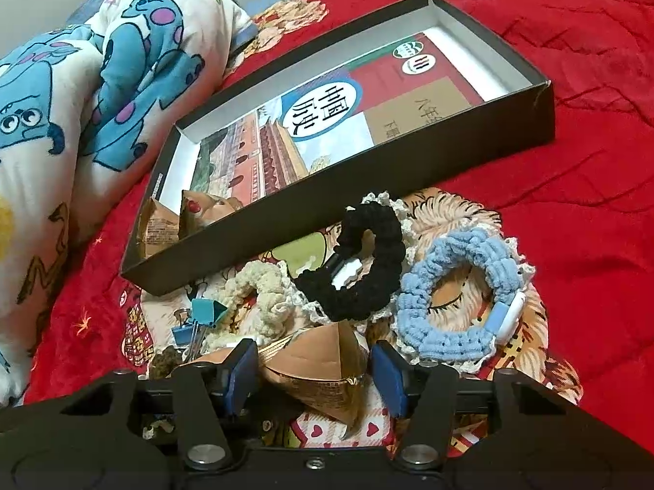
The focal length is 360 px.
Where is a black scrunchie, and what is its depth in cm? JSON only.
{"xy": [355, 302], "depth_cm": 16.2}
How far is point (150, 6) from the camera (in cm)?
38.1
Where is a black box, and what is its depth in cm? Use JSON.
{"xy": [512, 120], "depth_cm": 16.2}
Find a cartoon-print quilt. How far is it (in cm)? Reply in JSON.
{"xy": [45, 137], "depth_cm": 32.5}
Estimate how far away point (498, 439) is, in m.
0.055
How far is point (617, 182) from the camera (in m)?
0.131
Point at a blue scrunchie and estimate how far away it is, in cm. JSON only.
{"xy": [474, 247], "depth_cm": 14.2}
